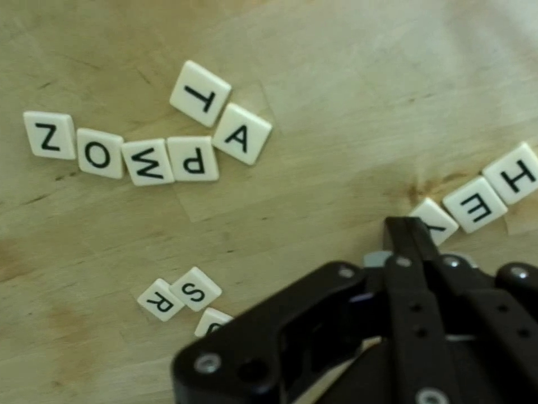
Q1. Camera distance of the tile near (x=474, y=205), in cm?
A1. 16.4

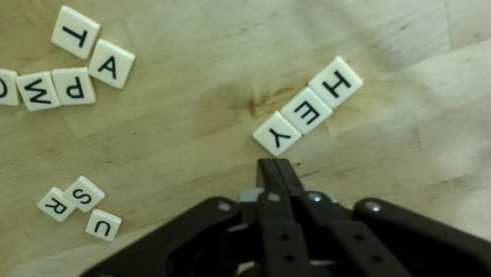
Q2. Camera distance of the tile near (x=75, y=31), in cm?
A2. 16.6

